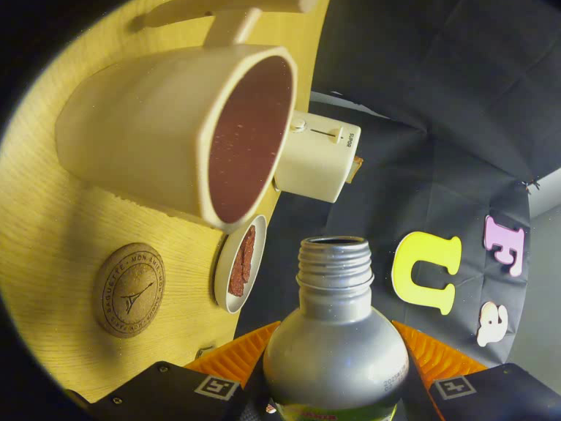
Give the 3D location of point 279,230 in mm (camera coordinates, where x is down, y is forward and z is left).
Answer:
(67, 722, 3)

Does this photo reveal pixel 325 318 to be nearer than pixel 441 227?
Yes

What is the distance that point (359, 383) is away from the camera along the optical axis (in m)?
0.063

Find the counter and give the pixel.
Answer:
(50, 236)

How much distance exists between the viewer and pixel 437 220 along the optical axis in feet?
2.499

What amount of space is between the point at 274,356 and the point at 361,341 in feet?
0.126

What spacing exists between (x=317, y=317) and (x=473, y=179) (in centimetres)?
118.3

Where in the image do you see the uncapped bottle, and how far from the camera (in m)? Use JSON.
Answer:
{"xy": [336, 354], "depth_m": 0.073}

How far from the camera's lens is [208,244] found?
0.277 meters

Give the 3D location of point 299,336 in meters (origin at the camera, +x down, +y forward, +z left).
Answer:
(0.058, 0.085, -0.005)

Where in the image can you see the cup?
(181, 130)

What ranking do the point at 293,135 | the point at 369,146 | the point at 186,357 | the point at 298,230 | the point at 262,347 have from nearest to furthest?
the point at 262,347, the point at 186,357, the point at 293,135, the point at 298,230, the point at 369,146

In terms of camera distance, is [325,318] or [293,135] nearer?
[325,318]

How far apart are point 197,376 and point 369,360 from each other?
6.7 centimetres

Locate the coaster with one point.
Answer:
(130, 300)

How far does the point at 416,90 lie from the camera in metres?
0.742

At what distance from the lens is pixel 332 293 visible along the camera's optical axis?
8.3 centimetres

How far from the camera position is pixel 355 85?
0.817 meters

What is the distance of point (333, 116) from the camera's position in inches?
35.77

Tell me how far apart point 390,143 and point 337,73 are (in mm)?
401

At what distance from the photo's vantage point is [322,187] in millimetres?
479
